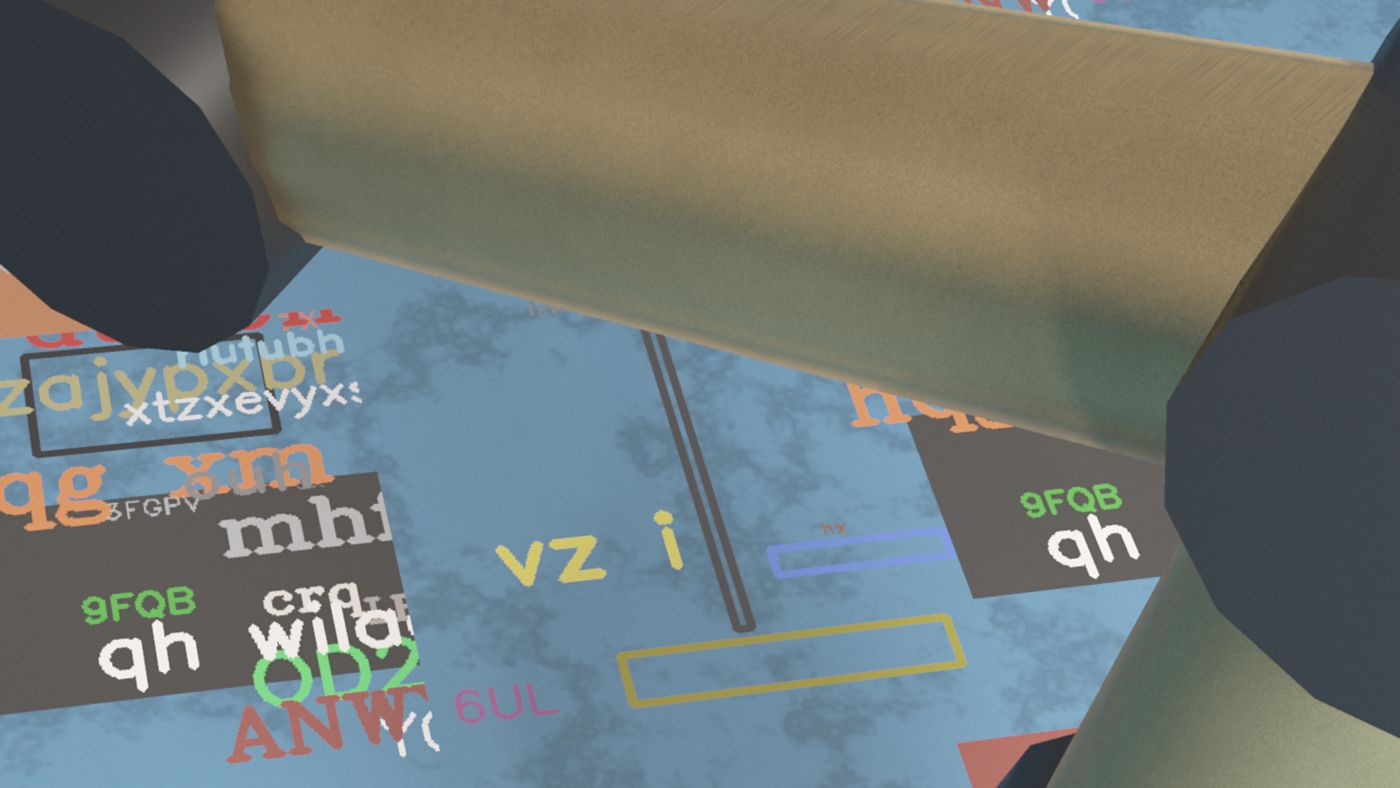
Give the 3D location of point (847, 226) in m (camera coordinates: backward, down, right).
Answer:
(-0.569, -0.030, 0.027)

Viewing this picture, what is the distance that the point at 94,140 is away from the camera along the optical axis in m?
0.706

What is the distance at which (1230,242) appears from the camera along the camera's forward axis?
1.689 feet

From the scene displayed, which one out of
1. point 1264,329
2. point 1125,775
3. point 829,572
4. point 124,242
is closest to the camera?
point 1264,329

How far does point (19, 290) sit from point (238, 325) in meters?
0.322

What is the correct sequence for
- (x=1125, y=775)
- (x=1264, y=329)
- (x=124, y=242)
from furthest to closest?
1. (x=124, y=242)
2. (x=1125, y=775)
3. (x=1264, y=329)

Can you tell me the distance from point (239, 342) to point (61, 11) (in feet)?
1.123

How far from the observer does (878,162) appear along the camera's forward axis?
56.6 cm

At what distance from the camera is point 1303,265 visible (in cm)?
47.3

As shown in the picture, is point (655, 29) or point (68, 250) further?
point (68, 250)

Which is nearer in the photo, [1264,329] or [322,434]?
[1264,329]

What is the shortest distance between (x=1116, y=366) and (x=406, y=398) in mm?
503

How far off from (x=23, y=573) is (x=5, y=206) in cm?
23.2

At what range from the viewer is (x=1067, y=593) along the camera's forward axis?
3.229 ft

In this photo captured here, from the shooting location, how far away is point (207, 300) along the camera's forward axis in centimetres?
72.3

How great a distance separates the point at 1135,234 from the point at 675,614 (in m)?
0.451

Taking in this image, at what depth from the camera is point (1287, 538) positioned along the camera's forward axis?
0.498 meters

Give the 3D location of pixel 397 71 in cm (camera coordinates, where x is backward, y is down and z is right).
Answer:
(-65.3, -6.7, -6.3)

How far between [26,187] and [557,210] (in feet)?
0.544

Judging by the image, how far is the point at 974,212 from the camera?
550mm

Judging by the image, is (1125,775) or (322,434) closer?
(1125,775)

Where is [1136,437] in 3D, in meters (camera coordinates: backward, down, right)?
(-0.546, 0.008, 0.076)

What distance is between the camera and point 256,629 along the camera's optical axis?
0.939 meters
